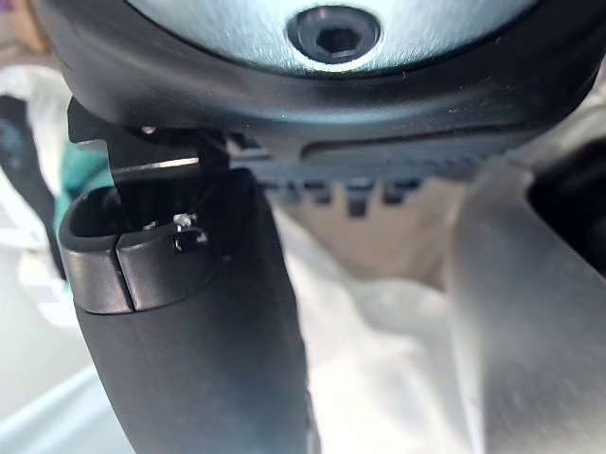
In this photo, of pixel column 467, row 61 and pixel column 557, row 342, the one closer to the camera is pixel column 467, row 61.
